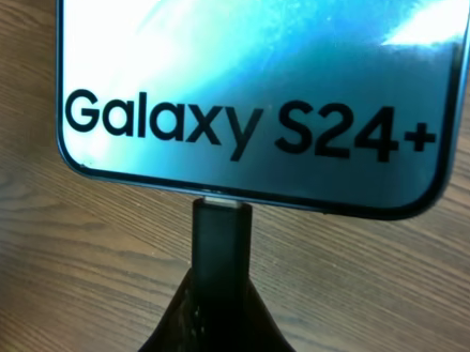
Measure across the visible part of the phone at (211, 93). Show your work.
Real size ≈ 7.6 cm
Edges: (57, 93), (463, 93)
Size in pixels = 463 − 57 = 406 px
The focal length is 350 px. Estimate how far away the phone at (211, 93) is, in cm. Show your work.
Depth = focal length × real size ÷ size in pixels = 350 × 7.6 ÷ 406 = 6.6 cm
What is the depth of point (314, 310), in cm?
25.2
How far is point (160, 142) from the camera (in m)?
0.069
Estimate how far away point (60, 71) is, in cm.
7.3
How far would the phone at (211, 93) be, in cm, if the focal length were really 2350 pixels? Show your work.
Depth = focal length × real size ÷ size in pixels = 2350 × 7.6 ÷ 406 = 44.0 cm
